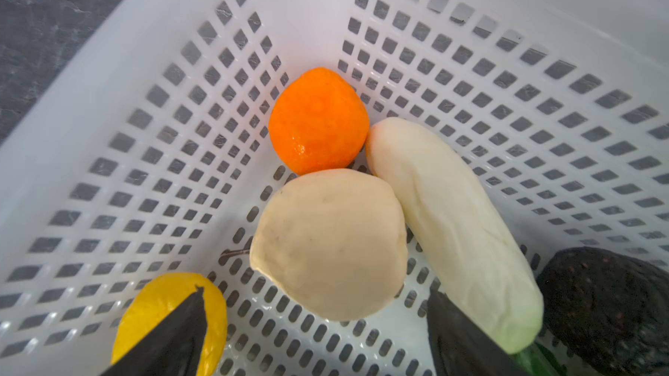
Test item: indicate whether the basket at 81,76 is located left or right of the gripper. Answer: My answer: left.
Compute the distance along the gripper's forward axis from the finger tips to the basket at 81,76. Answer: It's 25 millimetres.
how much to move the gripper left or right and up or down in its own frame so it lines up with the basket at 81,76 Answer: Go 75 millimetres to the left and 74 millimetres up.
